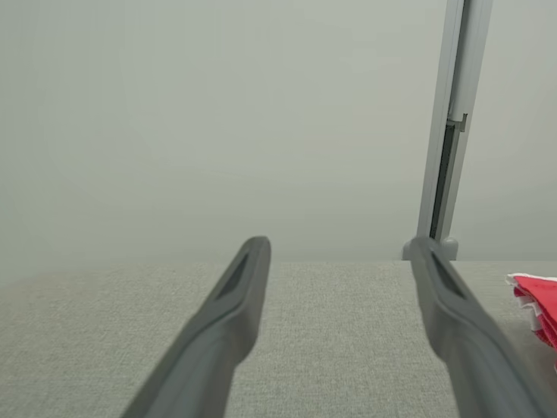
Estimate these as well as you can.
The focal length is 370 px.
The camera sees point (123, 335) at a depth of 34 centimeters.
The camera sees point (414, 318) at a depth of 32 centimeters.
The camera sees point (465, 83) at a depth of 65 centimeters.
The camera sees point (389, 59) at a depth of 64 centimeters.
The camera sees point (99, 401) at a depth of 27 centimeters.
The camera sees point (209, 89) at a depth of 69 centimeters.
